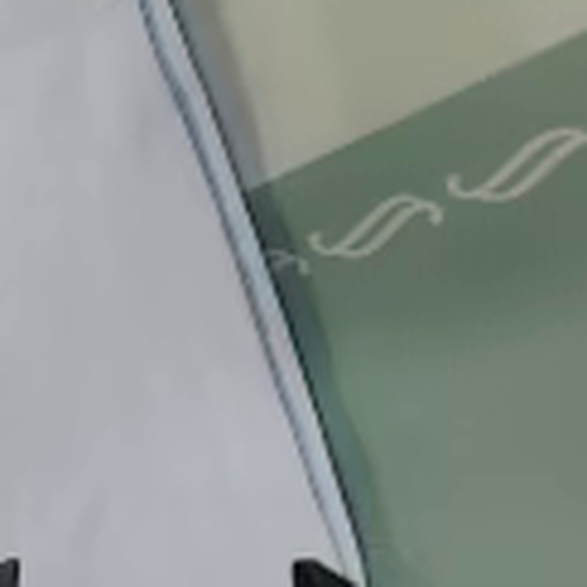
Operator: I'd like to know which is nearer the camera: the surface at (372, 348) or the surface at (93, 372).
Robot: the surface at (372, 348)
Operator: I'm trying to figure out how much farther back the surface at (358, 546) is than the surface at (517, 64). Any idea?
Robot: 4.2 cm
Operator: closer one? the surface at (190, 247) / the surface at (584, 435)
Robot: the surface at (584, 435)
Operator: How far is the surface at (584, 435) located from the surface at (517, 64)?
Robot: 7.5 cm
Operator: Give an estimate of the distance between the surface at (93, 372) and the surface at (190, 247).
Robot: 5.2 cm
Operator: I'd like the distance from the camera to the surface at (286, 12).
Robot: 25.0 cm
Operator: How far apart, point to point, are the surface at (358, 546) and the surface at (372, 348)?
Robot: 5.0 cm
